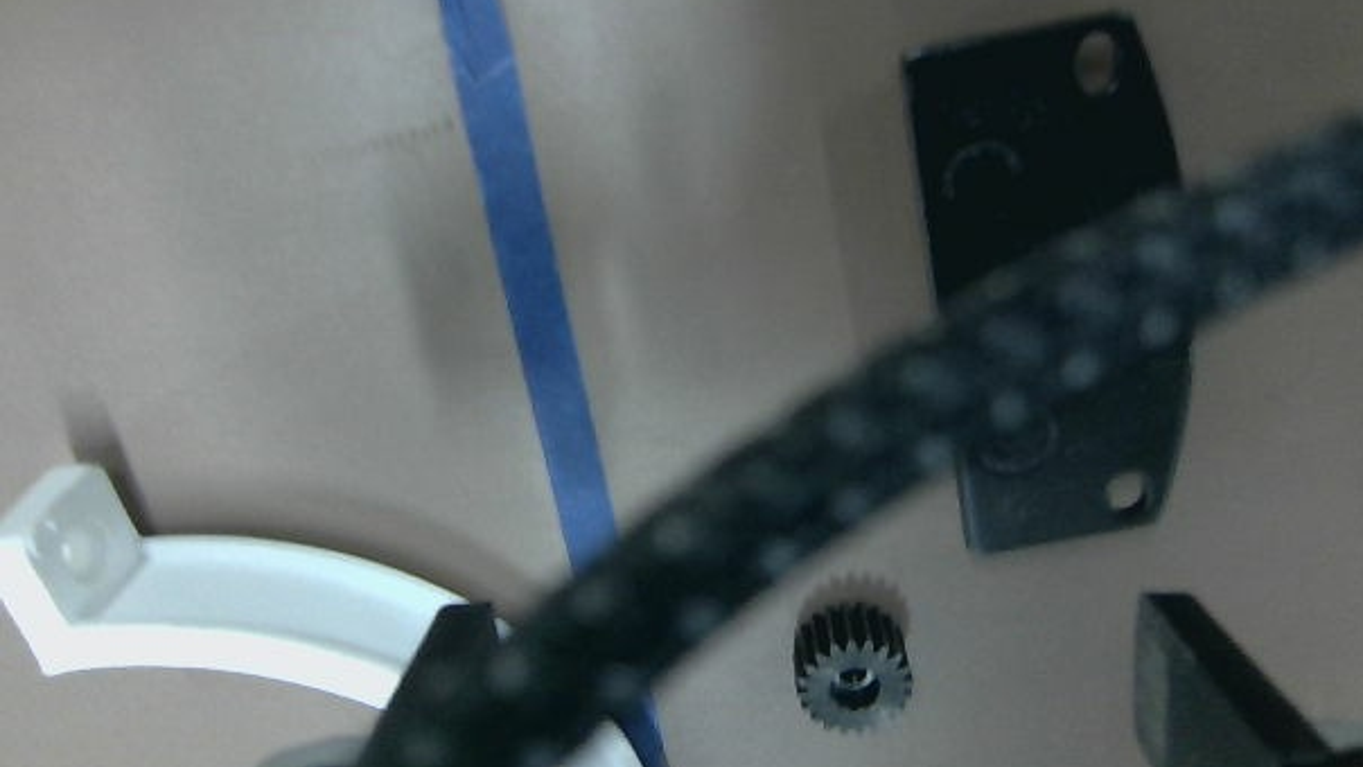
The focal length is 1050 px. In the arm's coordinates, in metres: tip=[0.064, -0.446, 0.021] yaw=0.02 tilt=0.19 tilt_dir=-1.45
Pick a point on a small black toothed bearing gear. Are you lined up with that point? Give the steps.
Small black toothed bearing gear: pixel (849, 657)
Where the gripper would land: (796, 529)
Error right in the picture ≈ 0.010 m
Error up in the picture ≈ -0.029 m
Picture right, in the arm's axes = (cos(yaw), sin(yaw)) = (cos(0.02), sin(0.02)) = (1.000, 0.020)
Picture up, in the arm's axes = (-sin(yaw), cos(yaw)) = (-0.020, 1.000)
Move = error right × picture right + error up × picture up = 0.010 × (1.000, 0.020) + (-0.029) × (-0.020, 1.000) = (0.011, -0.029) m
Target = tip + move = (0.064, -0.446) + (0.011, -0.029) = (0.075, -0.475) m
Length of the move = √(0.011² + (-0.029)²) = 0.031 m
Lined up (within 0.02 m)? 0.031 ≥ 0.02, so no
